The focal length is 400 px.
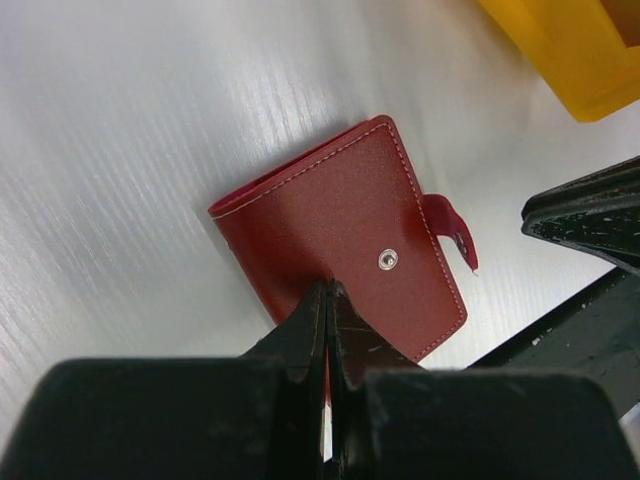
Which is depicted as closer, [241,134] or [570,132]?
[241,134]

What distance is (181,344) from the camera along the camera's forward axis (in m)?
0.152

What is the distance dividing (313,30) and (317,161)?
5.2 cm

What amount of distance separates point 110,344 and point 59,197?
54mm

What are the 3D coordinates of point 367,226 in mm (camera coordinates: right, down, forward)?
(18, -5, 152)

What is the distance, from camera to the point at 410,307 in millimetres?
169

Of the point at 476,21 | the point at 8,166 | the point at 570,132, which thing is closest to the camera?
the point at 8,166

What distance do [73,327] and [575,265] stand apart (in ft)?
0.882

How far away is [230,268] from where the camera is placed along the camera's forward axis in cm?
15.4

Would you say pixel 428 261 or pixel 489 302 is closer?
pixel 428 261

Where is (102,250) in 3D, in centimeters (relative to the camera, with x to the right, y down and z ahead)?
(-7.4, 0.4, 13.4)

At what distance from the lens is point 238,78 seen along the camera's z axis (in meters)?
0.141

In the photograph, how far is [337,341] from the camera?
88 millimetres

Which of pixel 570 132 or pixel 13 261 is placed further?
pixel 570 132

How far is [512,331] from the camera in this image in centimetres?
23.2

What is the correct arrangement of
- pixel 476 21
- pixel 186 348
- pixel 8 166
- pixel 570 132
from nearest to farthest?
pixel 8 166, pixel 186 348, pixel 476 21, pixel 570 132

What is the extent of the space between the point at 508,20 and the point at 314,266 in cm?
12.2

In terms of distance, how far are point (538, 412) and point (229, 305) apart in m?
0.138

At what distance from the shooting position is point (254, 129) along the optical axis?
5.79 inches

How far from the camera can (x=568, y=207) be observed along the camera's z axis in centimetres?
13.8

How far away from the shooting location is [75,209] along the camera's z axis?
0.422 ft

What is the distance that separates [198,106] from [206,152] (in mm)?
16

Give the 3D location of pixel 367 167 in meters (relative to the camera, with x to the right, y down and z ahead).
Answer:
(0.018, -0.027, 0.148)
